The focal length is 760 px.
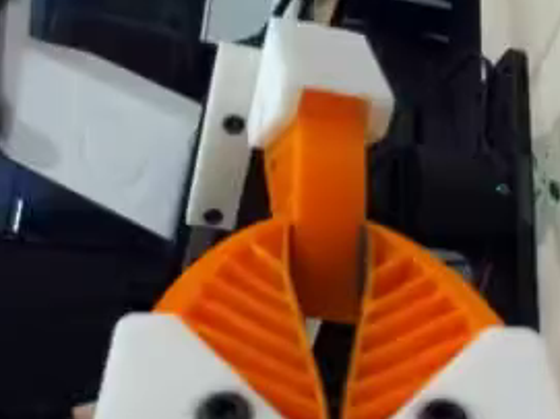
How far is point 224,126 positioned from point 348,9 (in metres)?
1.80

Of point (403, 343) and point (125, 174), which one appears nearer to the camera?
point (403, 343)

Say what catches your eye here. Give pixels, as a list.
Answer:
- holder (315, 65)

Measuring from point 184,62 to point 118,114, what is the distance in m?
0.07

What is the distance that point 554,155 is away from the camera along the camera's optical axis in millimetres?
421

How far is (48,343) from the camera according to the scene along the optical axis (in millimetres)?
1700

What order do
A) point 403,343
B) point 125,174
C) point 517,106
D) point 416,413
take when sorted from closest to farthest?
1. point 416,413
2. point 403,343
3. point 125,174
4. point 517,106

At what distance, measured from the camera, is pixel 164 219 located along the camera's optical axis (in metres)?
0.30

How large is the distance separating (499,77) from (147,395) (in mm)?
399

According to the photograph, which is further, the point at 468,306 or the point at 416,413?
the point at 468,306

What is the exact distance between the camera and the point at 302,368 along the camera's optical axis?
162 millimetres

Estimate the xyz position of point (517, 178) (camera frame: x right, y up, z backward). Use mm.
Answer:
(141, 18, -440)

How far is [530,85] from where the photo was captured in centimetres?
46.7

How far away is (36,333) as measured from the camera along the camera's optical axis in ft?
5.60

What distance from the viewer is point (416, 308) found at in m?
0.17

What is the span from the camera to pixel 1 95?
1.065 ft

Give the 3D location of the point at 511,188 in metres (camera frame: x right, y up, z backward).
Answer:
(0.136, 0.012, -0.439)

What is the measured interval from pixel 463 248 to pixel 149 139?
0.730ft
